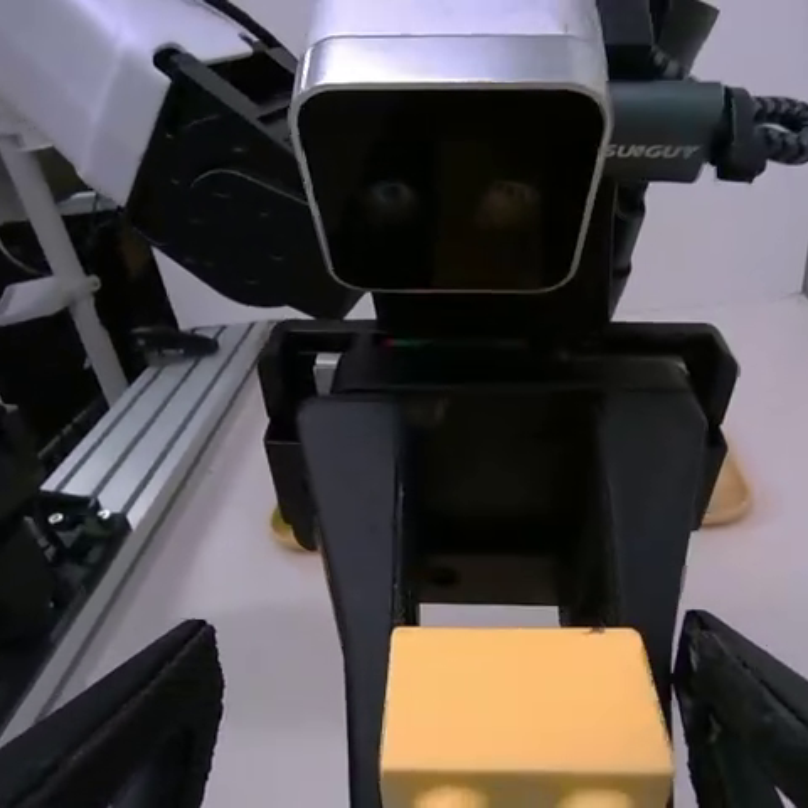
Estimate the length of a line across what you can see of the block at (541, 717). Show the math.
Real span ≈ 3.2 cm
Endpoints: (382, 717), (664, 717)
Span in the image = 664 − 382 = 282 px
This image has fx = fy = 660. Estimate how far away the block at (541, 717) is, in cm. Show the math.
Depth = focal length × real span ÷ span in the image = 660 × 3.2 ÷ 282 = 7.5 cm
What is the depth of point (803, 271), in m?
0.79
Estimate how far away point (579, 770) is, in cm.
6.9
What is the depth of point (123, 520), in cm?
52.3
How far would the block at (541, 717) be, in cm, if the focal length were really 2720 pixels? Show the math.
Depth = focal length × real span ÷ span in the image = 2720 × 3.2 ÷ 282 = 30.9 cm
